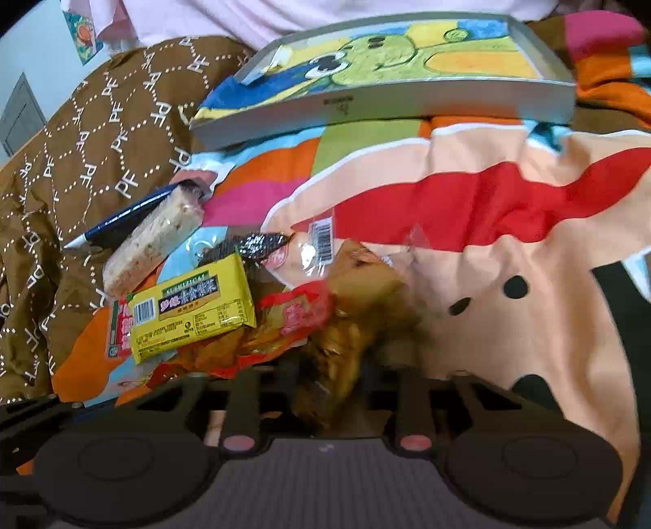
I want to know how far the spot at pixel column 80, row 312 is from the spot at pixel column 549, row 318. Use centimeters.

I get 38.4 centimeters.

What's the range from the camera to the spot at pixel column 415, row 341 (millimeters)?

The spot at pixel column 415, row 341 sits about 158 millimeters away.

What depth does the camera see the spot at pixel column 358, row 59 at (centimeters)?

Approximately 29.0 centimeters.

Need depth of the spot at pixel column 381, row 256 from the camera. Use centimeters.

Approximately 19.0 centimeters.

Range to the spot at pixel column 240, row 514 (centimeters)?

The camera is 3.5 centimeters from the spot at pixel column 240, row 514.

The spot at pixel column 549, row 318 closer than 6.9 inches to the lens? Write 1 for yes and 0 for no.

1

